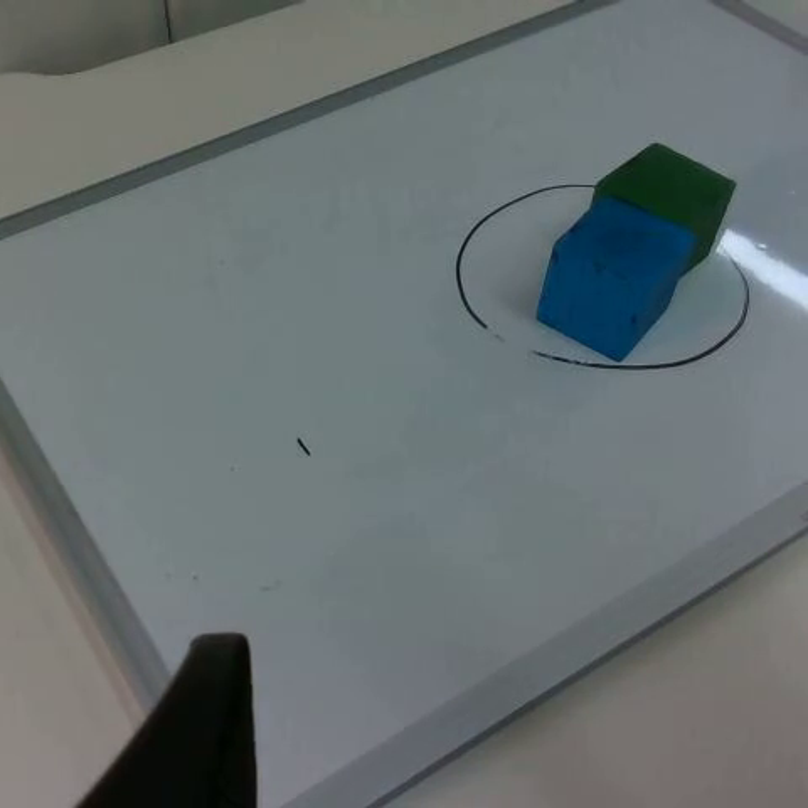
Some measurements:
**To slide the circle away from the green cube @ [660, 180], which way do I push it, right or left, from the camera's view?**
Left.

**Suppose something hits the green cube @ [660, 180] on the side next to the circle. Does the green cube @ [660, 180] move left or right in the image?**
Right.

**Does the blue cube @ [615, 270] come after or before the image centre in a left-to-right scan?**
After.

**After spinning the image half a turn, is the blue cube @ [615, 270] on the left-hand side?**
Yes.

